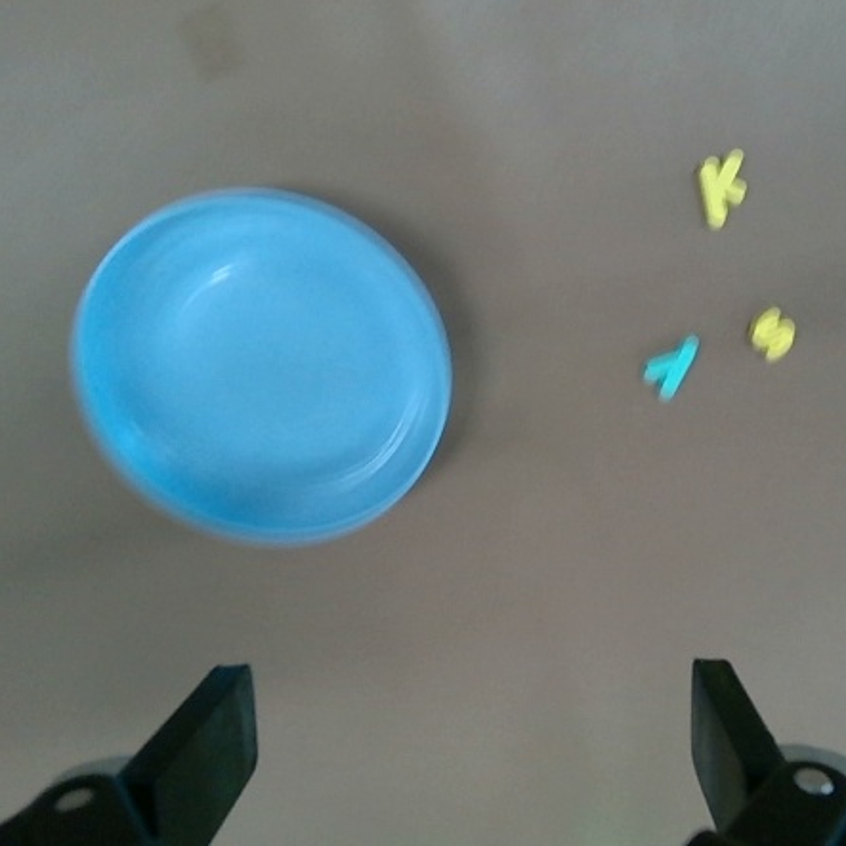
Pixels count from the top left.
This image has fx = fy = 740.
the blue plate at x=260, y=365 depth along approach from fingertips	25.7 cm
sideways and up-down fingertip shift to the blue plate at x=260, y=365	13.8 cm left / 5.7 cm up
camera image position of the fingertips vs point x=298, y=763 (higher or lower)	higher
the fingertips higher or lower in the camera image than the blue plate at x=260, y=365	lower
